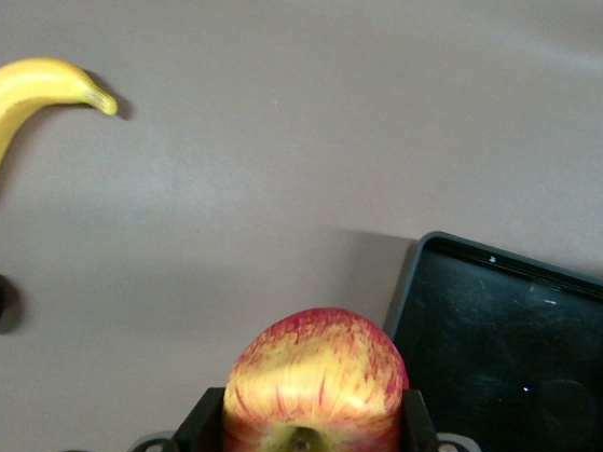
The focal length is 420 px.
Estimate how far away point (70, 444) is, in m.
0.431
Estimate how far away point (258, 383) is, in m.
0.135
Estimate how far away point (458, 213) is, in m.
0.391
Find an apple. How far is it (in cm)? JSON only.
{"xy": [314, 426], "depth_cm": 13.2}
